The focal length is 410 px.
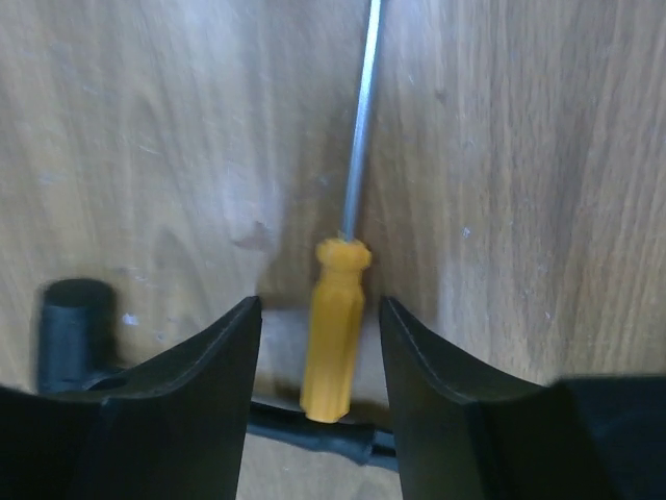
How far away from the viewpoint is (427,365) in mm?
85

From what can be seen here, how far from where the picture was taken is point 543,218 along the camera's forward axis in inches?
5.45

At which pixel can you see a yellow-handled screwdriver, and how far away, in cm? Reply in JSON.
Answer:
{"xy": [333, 331], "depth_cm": 13.9}

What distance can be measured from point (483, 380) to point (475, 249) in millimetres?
77

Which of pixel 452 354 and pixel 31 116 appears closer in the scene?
pixel 452 354

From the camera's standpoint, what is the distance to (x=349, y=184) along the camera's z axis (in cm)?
13.7

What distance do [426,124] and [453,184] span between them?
0.022 m

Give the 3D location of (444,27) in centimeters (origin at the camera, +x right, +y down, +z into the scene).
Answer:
(3.3, -6.7, 12.1)

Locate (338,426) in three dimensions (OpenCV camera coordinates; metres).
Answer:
(0.001, 0.069, 0.161)

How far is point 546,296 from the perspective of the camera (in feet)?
0.485

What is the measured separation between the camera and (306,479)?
183 millimetres

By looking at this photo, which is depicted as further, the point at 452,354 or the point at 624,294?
the point at 624,294

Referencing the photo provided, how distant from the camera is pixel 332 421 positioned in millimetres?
150

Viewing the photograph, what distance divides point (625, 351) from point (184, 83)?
0.607 feet

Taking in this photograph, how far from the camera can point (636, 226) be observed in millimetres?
138

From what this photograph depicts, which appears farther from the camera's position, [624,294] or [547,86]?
[624,294]

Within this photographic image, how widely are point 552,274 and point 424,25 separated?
3.71 inches

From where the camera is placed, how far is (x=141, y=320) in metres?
0.160
